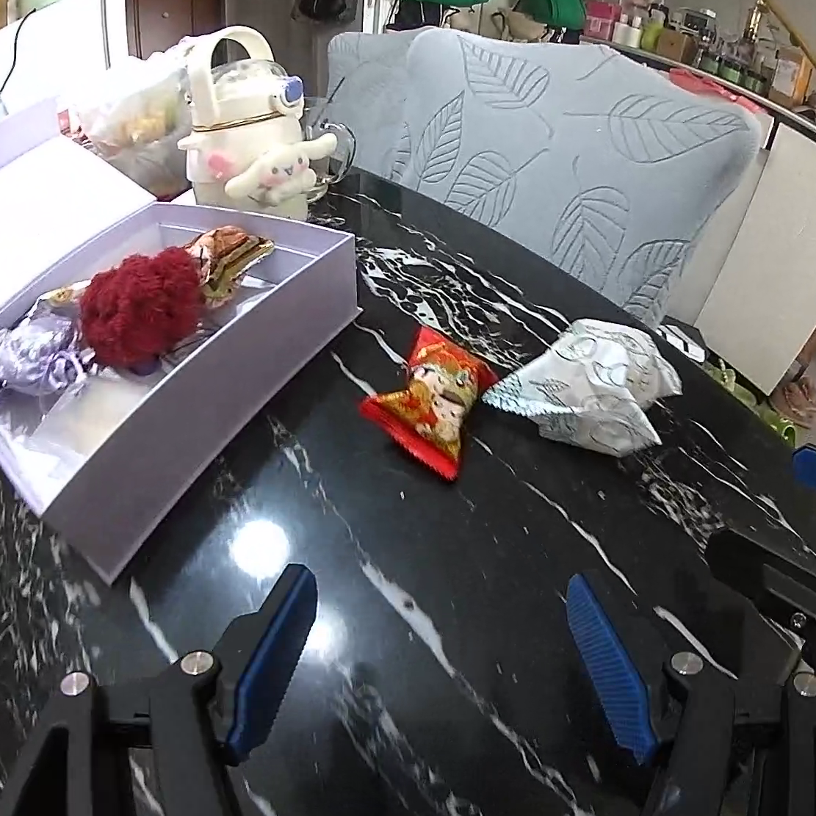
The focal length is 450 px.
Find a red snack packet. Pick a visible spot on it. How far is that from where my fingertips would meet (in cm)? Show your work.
Where the fingertips would meet: pixel (436, 570), depth ≈ 13.1 cm
Red snack packet: pixel (424, 416), depth ≈ 20.1 cm
Forward = object depth - fingertip depth = 20.1 - 13.1 = 7.0 cm
Right of the fingertips ≈ -0.5 cm
Down from the fingertips ≈ -5.1 cm
Straight-line distance = √(forward² + right² + down²) = √(7.0² + (-0.5)² + (-5.1)²) = 8.7 cm
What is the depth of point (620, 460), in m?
0.226
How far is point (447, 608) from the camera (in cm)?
17.4
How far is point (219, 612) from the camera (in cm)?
16.3
